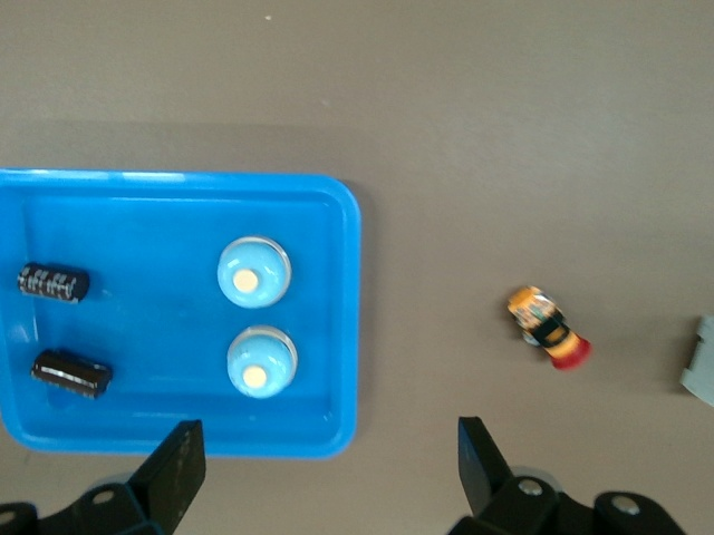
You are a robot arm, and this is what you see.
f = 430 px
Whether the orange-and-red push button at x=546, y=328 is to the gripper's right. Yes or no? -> yes
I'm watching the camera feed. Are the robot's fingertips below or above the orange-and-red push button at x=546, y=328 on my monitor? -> below
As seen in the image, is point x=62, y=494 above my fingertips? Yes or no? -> no
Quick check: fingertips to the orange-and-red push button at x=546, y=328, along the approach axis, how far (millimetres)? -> 216 mm
